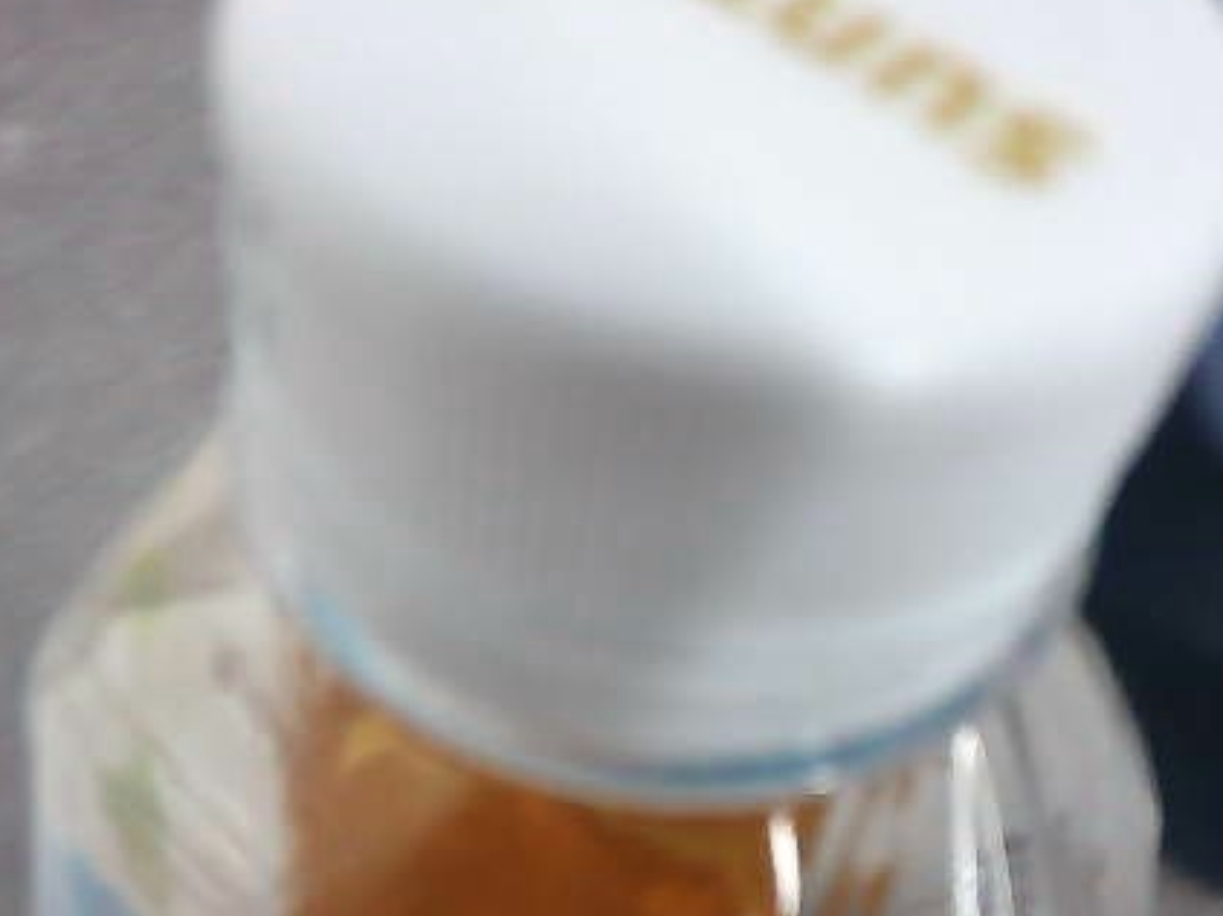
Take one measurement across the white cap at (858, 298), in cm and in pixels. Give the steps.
Physical span ≈ 17.5 cm
Edge pixels: (239, 298), (1218, 298)
Span in the image = 1218 - 239 = 979 px
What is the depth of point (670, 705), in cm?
21.0
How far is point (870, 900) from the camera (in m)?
0.18
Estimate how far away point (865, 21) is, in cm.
20.6
